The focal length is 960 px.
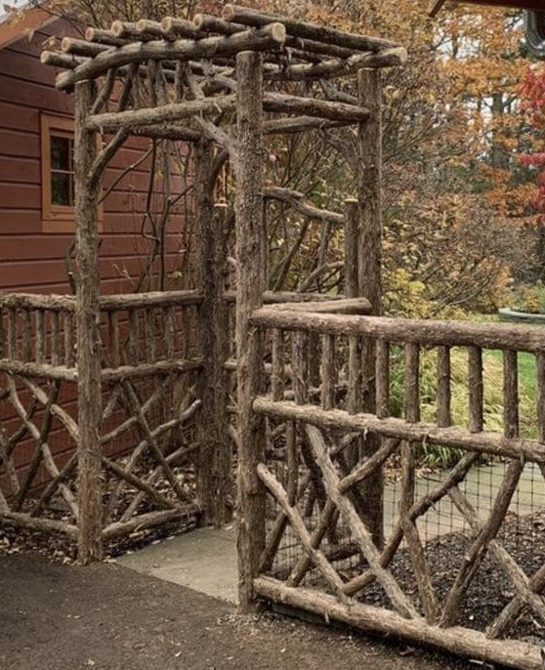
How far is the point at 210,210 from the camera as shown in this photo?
646 cm

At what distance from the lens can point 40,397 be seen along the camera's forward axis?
615cm

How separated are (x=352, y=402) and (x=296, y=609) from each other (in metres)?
1.17

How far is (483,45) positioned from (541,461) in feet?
32.4

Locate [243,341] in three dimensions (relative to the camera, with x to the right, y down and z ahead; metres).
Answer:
(-0.15, 0.03, 4.88)

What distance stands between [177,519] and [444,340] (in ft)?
10.2

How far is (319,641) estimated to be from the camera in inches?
180

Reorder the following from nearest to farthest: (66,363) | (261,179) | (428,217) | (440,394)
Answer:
1. (440,394)
2. (261,179)
3. (66,363)
4. (428,217)

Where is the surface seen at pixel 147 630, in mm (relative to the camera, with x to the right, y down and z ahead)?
(-621, 1473, 4787)

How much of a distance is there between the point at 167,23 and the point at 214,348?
2421 mm

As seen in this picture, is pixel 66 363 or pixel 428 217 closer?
pixel 66 363

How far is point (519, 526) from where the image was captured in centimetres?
632

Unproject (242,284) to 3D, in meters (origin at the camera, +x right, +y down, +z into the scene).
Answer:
(-0.15, -0.26, 4.88)

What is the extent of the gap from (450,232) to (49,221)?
170 inches

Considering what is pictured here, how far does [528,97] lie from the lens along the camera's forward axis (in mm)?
5767

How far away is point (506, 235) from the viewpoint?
10.6m

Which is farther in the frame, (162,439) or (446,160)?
(446,160)

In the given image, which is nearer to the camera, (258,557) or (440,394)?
(440,394)

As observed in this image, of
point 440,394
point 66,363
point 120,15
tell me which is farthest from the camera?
point 120,15

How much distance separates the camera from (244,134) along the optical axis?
4837mm

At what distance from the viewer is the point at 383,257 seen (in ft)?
30.4

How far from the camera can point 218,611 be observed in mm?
5008

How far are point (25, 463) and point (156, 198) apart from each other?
293cm
